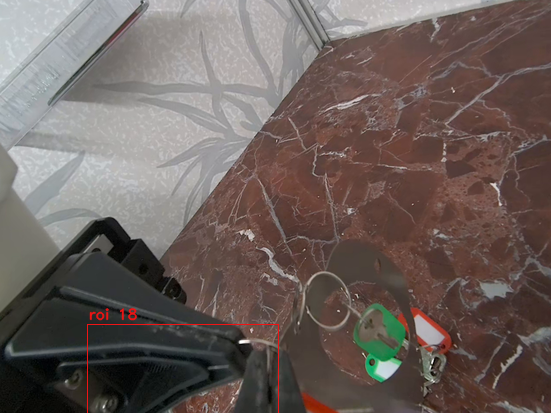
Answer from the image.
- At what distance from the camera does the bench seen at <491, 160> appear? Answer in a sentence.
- The bench seen at <491, 160> is at a depth of 312 mm.
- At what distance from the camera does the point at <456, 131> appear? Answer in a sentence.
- The point at <456, 131> has a depth from the camera of 356 mm.
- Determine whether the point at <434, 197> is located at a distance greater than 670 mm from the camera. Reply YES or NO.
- NO
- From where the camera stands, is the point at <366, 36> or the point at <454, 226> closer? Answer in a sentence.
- The nearer to the camera, of the point at <366, 36> and the point at <454, 226>, is the point at <454, 226>.
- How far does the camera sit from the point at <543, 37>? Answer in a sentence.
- The camera sees the point at <543, 37> at a depth of 351 mm.
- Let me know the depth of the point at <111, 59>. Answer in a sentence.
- The range from the camera to the point at <111, 59> is 573 mm.
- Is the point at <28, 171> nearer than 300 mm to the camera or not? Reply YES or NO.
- NO
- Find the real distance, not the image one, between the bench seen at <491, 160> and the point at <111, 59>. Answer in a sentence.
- From the bench seen at <491, 160> to the point at <111, 59> it is 658 mm.
